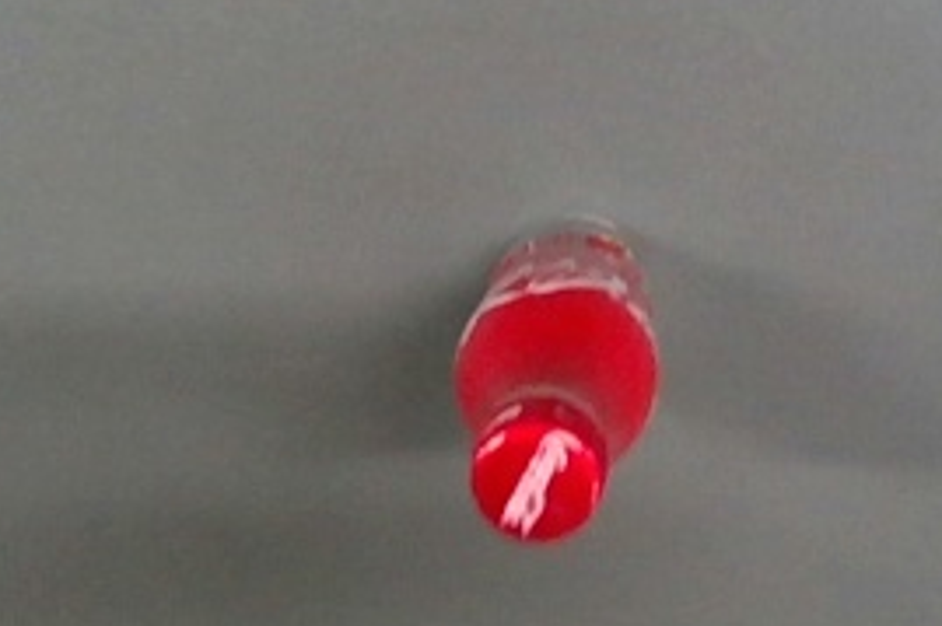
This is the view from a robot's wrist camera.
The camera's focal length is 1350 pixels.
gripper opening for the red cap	2.7 centimeters
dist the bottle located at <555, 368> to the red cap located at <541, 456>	3.4 centimeters
